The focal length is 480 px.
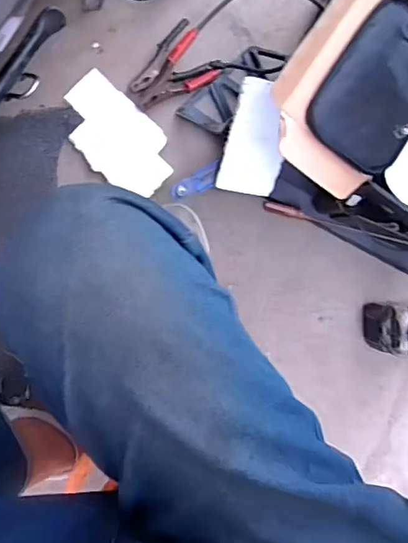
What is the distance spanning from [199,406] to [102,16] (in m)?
0.664

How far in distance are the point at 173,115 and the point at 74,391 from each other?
1.863 feet

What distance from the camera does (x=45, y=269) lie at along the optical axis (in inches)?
10.89

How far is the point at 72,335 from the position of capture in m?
0.283

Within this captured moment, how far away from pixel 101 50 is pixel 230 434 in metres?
0.636

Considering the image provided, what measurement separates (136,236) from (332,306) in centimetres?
58.5

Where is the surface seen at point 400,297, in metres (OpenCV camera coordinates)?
(0.318, 0.036, 0.857)

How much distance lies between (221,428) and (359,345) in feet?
1.881

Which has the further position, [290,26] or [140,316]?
[290,26]

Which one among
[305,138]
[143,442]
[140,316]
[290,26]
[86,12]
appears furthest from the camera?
[290,26]

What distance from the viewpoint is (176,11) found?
0.754 meters

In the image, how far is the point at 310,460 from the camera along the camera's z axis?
38.3 cm

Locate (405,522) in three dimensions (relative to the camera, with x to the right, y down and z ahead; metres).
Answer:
(0.158, 0.199, 0.444)

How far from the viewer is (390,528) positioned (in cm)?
42.3

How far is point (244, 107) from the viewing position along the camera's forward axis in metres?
0.679

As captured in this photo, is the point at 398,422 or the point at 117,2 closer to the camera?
the point at 117,2

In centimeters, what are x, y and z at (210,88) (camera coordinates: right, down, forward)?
(1.0, -30.3, 76.6)

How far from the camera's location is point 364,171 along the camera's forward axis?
2.111 feet

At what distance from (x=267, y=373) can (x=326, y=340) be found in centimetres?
49.1

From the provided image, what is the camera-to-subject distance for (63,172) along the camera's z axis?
2.379 feet

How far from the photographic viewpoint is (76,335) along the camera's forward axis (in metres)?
0.283

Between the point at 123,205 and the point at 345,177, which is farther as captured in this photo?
the point at 345,177

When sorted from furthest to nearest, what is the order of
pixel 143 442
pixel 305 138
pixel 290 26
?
pixel 290 26 > pixel 305 138 > pixel 143 442
